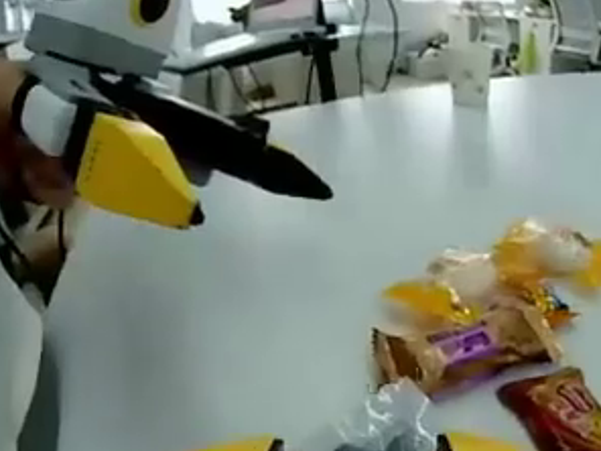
The spot at column 342, row 159 is how far from the camera?
a. 157.9 cm b. 40.9 cm c. 20.8 cm d. 80.4 cm
b

What distance is the spot at column 555, row 13 from the camera at?
a. 662.7 cm b. 275.0 cm c. 177.2 cm d. 426.9 cm
b

Compute the norm of the vector from the spot at column 518, row 35 to the spot at column 555, row 305.
a. 666.1 cm b. 407.9 cm
b

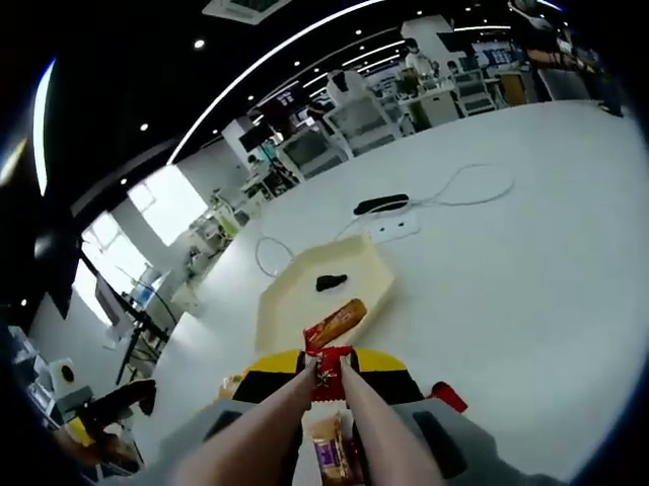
The spot at column 151, row 169 is how far from the camera?
a. 626.0 cm b. 351.2 cm c. 1989.0 cm d. 1115.8 cm
b

What distance is the spot at column 259, row 106 from the camera at?
a. 96.6 cm b. 208.3 cm
b

Compute the norm of the vector from the spot at column 280, row 309 to the spot at column 271, row 129.
a. 605.4 cm b. 377.0 cm
b

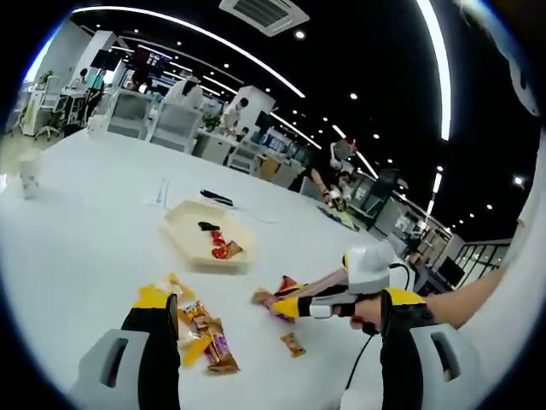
The spot at column 258, row 363 is how far from the camera?
a. 8.9 cm b. 17.6 cm c. 34.7 cm
b

What distance is the spot at column 330, row 249 from the camera at?
a. 144.9 cm b. 298.0 cm c. 70.5 cm
c

Compute the norm of the vector from the spot at column 370, row 337 to the spot at column 313, row 205.
a. 116.3 cm b. 74.2 cm
a

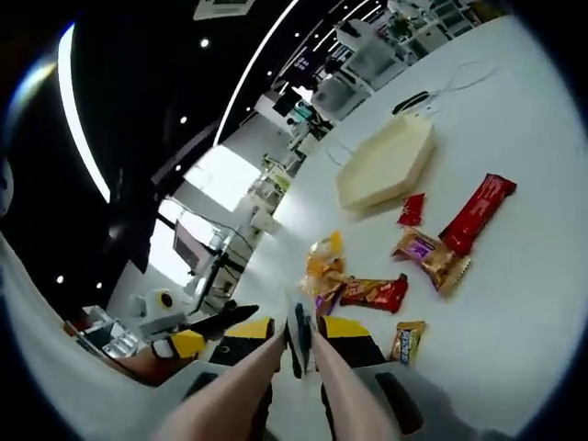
The spot at column 293, row 274 is how far from the camera?
a. 36.1 cm b. 69.2 cm c. 18.8 cm
a

What distance is the spot at column 281, row 86 from the camera at?
a. 1078.7 cm b. 513.7 cm c. 116.5 cm d. 244.6 cm
b

Compute the norm of the vector from the spot at column 282, row 280 to the spot at column 346, row 237.
a. 16.9 cm b. 24.5 cm c. 11.7 cm d. 35.6 cm
a

